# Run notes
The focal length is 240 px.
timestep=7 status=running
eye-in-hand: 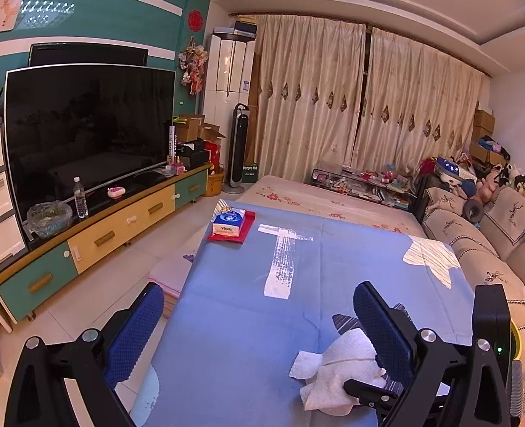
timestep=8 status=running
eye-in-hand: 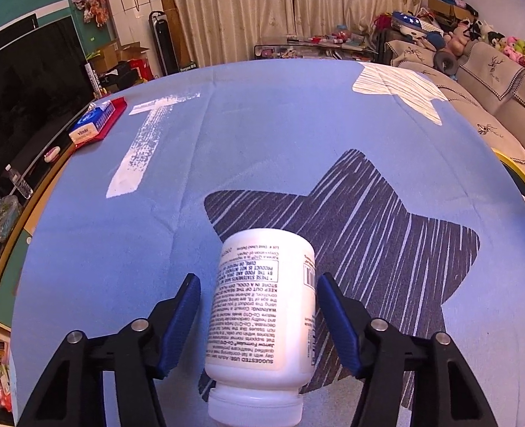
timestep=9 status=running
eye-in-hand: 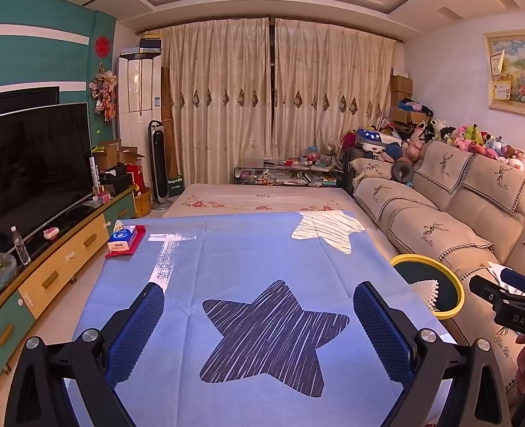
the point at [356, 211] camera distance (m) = 2.02
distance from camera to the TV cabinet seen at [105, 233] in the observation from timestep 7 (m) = 1.18
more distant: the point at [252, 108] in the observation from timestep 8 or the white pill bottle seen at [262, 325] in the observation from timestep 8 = point at [252, 108] in the observation from timestep 8
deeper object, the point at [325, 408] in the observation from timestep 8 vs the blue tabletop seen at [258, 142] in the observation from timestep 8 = blue tabletop seen at [258, 142] in the observation from timestep 8
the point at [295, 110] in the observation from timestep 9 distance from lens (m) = 2.74
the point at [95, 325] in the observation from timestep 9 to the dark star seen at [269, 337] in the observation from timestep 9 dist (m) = 0.27
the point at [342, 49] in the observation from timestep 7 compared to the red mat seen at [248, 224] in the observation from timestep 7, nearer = red mat seen at [248, 224] in the observation from timestep 7
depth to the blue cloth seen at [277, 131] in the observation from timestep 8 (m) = 0.21
